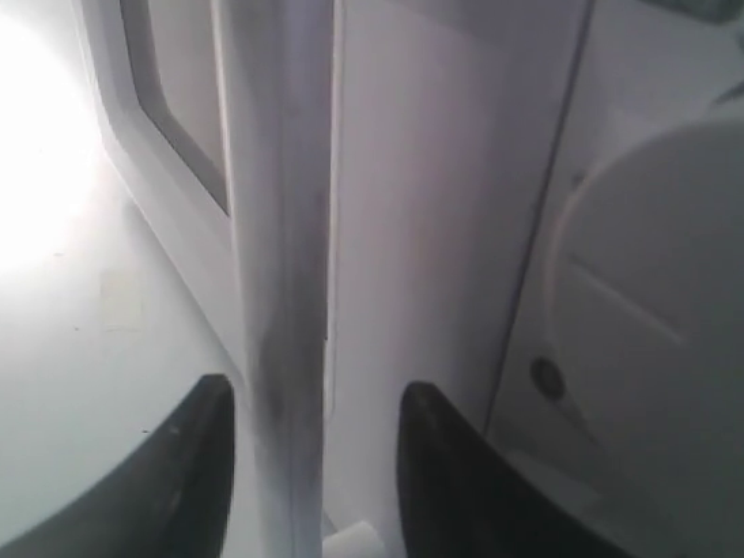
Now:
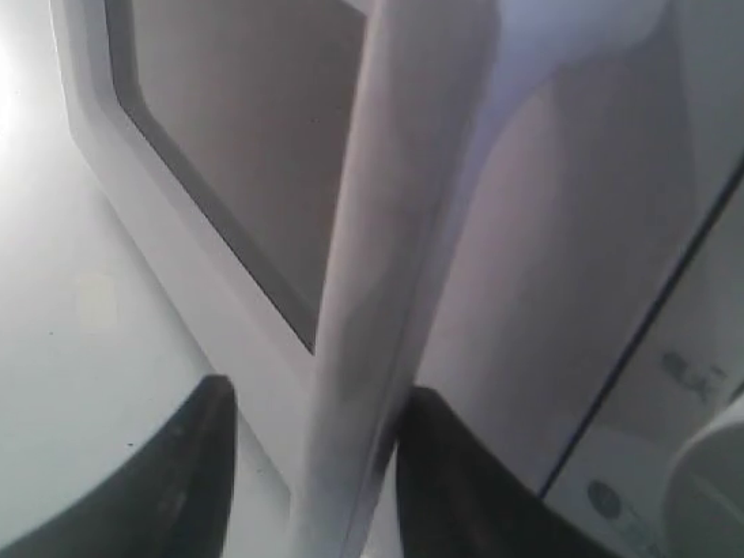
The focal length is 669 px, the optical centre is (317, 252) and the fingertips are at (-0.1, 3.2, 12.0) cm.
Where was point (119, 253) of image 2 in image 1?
[147, 254]
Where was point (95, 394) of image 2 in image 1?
[113, 383]
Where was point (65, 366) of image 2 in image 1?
[87, 359]
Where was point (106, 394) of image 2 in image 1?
[123, 383]
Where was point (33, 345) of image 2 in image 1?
[58, 340]
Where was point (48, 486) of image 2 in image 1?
[59, 474]
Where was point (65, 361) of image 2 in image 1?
[87, 354]
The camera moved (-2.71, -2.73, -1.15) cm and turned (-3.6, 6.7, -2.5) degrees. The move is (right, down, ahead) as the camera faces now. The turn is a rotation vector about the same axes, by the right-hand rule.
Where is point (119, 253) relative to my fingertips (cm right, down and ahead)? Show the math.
Match in image 1: (147, 254)
Lens distortion: small
Corrected for the turn = (147, 254) rotated by (3.6, -6.7, 2.5) degrees = (61, 202)
Shift in x = 61 - 119 = -58 px
Pixels from centre = 61 - 317 = -256 px
Depth = (focal length * move right - pixels from centre * move ahead) / shift = (669 * (-2.71) - (-256) * (-1.15)) / (-58) = (-1812.99 - 294.4) / (-58) = -2107.39 / (-58) = 36.3 cm
Right of the camera = (x - centre x) * depth / focal length = (119 - 317) * 36.3 / 669 = -10.7 cm
Down from the camera = (y - centre y) * depth / focal length = (253 - 252) * 36.3 / 669 = 0.1 cm
Offset = (right, down, depth) - fingertips = (-10.7, 0.1, 36.3) - (-0.1, 3.2, 12.0) = (-10.6, -3.1, 24.3) cm
Is that point where the fingertips would close? no
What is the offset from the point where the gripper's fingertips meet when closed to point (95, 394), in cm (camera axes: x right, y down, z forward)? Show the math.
Match in image 1: (113, 383)
Lens distortion: small
Corrected for the turn = (113, 383) rotated by (3.6, -6.7, 2.5) degrees = (22, 334)
Shift in x = 22 - 95 = -73 px
Pixels from centre = 22 - 317 = -295 px
Depth = (focal length * move right - pixels from centre * move ahead) / shift = (669 * (-2.71) - (-295) * (-1.15)) / (-73) = (-1812.99 - 339.25) / (-73) = -2152.24 / (-73) = 29.5 cm
Right of the camera = (x - centre x) * depth / focal length = (95 - 317) * 29.5 / 669 = -9.8 cm
Down from the camera = (y - centre y) * depth / focal length = (394 - 252) * 29.5 / 669 = 6.3 cm
Offset = (right, down, depth) - fingertips = (-9.8, 6.3, 29.5) - (-0.1, 3.2, 12.0) = (-9.7, 3.1, 17.5) cm
Is that point where the fingertips would close? no
